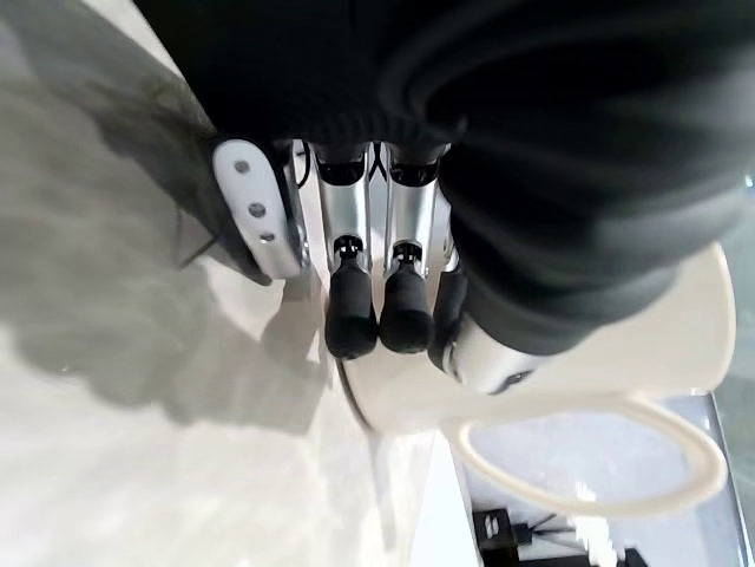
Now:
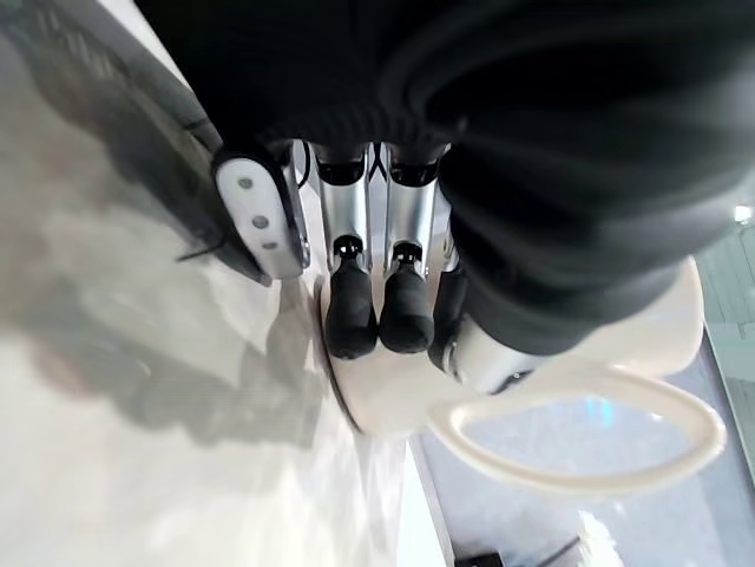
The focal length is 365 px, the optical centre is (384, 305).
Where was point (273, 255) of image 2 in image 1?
moved
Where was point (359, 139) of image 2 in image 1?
on the gripper
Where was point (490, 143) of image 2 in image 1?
on the gripper
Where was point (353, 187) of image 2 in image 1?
on the gripper
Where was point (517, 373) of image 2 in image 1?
on the gripper
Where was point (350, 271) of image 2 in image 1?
on the gripper
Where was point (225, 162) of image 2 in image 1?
on the gripper
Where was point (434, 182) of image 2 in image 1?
on the gripper
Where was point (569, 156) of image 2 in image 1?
on the gripper
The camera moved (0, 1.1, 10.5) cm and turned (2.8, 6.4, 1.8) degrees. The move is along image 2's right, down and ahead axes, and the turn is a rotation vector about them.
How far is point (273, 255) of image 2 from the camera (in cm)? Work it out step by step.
Same point in image 1: it moved, so can't triangulate
Depth by eye ≈ 11.7 cm
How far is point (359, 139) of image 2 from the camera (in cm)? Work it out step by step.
Same point in image 1: it moves with the camera, so can't triangulate
Depth by eye ≈ 8.1 cm
